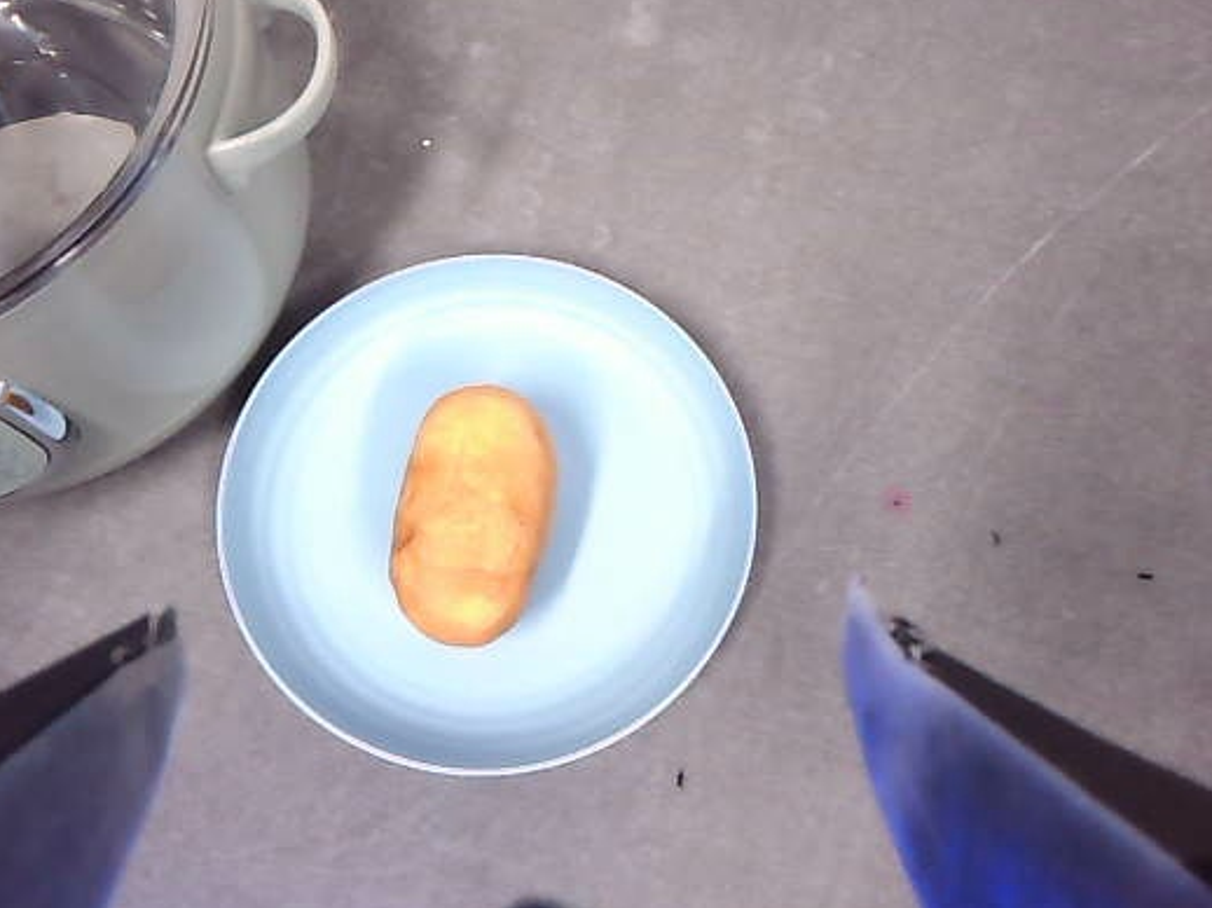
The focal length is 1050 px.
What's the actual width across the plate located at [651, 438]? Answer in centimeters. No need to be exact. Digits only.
20
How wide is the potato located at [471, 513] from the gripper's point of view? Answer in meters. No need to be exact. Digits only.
0.05
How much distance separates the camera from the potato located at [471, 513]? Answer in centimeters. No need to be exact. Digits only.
36
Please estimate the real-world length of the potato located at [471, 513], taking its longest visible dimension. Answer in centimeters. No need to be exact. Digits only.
9
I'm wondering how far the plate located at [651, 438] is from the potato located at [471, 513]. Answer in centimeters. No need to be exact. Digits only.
9
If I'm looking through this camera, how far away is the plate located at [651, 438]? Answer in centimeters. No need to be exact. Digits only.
42
